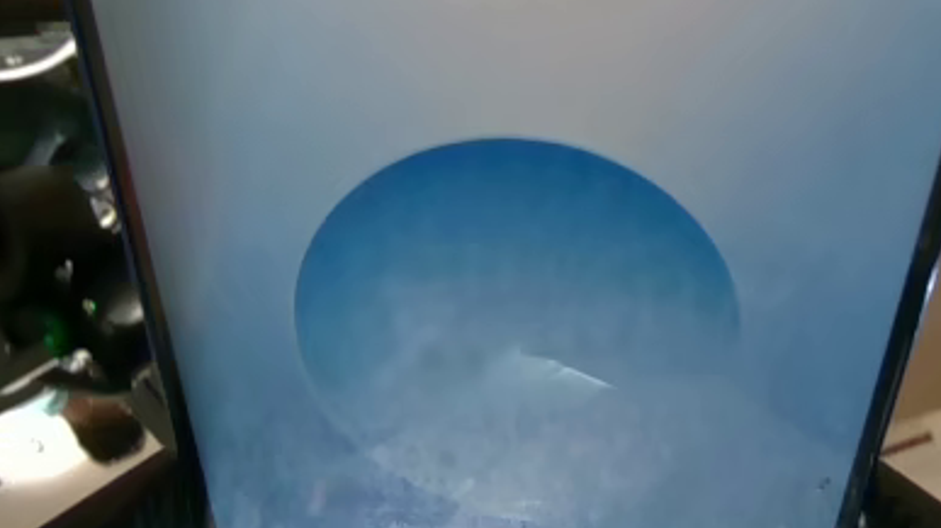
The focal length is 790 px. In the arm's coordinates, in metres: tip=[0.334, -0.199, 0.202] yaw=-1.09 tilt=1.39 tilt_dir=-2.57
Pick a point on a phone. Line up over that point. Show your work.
Phone: at (538, 40)
Spot straight below the gripper: (518, 494)
Error right in the image ≈ 0.027 m
Error up in the image ≈ 0.012 m
Image right, in the arm's axes = (cos(yaw), sin(yaw)) = (cos(-1.09), sin(-1.09)) = (0.462, -0.887)
Image up, in the arm's axes = (-sin(yaw), cos(yaw)) = (0.887, 0.462)
Move = error right × image right + error up × image up = 0.027 × (0.462, -0.887) + 0.012 × (0.887, 0.462) = (0.023, -0.018) m
Goal = tip + move = (0.334, -0.199) + (0.023, -0.018) = (0.357, -0.217) m
Distance to move = √(0.023² + (-0.018)²) = 0.029 m
Lined up before the move (within 0.02 m)? 0.029 ≥ 0.02, so no
